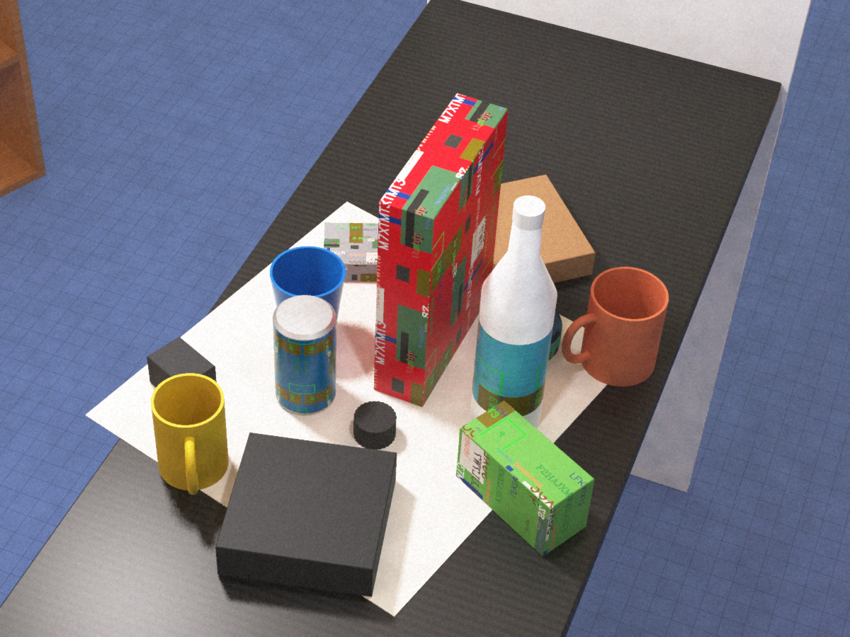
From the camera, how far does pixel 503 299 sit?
1.57 metres

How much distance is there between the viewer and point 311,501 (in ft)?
5.17

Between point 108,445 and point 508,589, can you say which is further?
point 108,445

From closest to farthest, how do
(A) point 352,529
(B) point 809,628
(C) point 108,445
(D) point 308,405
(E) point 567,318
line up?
1. (A) point 352,529
2. (D) point 308,405
3. (E) point 567,318
4. (B) point 809,628
5. (C) point 108,445

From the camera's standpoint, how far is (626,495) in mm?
2792

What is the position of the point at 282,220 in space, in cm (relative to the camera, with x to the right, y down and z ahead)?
(-17.3, -11.9, 193.8)

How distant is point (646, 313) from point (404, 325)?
0.30 m

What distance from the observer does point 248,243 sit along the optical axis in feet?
10.53

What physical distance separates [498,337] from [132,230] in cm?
176.8

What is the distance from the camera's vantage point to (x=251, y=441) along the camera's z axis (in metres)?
1.63

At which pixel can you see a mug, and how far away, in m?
(617, 337), 1.714 m

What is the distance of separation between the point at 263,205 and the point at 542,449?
179.4 centimetres

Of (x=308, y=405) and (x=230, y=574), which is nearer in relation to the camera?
(x=230, y=574)

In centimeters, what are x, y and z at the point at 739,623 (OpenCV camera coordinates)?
(51.4, 50.0, 261.1)

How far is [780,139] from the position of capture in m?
3.52

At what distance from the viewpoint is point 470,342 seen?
1804 millimetres

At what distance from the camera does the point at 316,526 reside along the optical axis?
61.21 inches

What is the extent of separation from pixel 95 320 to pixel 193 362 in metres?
1.39
